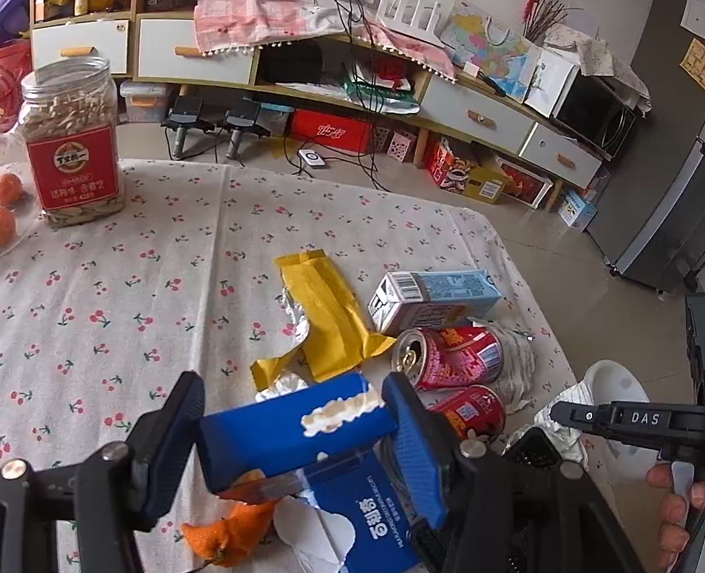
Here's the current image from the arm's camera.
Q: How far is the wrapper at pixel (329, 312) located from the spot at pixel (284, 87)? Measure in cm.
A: Roughly 96.4 centimetres.
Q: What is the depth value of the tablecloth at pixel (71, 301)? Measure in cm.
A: Around 22.1 centimetres.
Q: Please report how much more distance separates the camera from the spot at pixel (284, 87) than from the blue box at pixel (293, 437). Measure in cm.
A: About 89.5 centimetres further away.
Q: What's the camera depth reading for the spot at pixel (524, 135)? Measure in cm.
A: Close to 120.1 centimetres.
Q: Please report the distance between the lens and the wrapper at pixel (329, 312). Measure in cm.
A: Approximately 28.4 centimetres.
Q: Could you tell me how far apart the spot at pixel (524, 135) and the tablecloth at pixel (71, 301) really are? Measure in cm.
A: 145.3 centimetres or so.
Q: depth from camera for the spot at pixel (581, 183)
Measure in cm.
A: I'd say 139.0 centimetres.
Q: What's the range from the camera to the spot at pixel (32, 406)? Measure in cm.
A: 16.0 centimetres, roughly.
